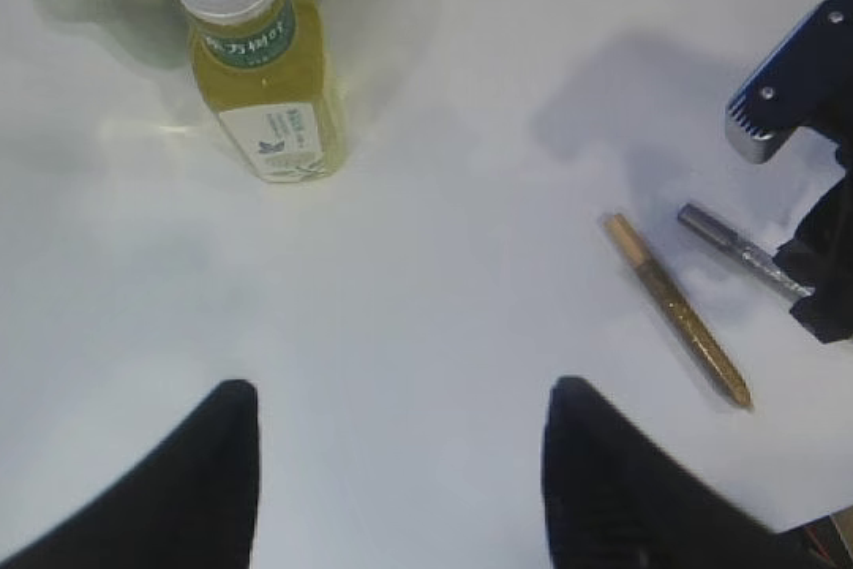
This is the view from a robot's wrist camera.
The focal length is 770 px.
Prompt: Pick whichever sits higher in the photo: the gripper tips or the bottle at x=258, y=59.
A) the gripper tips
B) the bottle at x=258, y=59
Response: B

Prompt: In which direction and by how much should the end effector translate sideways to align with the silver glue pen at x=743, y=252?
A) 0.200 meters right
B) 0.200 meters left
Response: A

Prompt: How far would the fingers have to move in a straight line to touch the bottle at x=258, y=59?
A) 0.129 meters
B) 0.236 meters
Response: B

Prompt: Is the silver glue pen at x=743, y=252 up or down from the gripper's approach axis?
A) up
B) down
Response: B

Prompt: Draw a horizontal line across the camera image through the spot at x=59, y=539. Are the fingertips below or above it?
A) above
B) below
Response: A

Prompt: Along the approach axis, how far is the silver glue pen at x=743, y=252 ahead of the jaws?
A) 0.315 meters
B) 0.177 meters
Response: A

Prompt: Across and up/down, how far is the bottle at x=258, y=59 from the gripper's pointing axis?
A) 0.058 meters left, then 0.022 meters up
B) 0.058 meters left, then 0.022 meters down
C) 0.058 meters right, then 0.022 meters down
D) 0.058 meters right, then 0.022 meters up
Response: A

